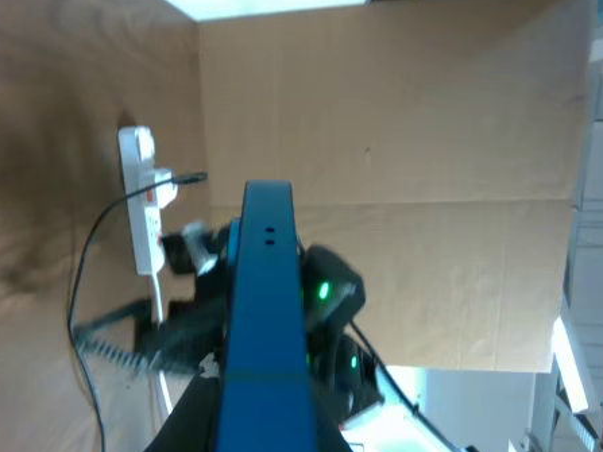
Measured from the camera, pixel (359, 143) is 37.8 inches away.
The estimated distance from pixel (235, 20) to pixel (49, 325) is 29.5 inches.
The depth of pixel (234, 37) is 36.5 inches.
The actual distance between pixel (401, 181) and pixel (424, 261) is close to 7.5 inches.
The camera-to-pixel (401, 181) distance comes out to 38.3 inches.
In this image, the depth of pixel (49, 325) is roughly 15.8 inches.
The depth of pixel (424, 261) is 40.0 inches.
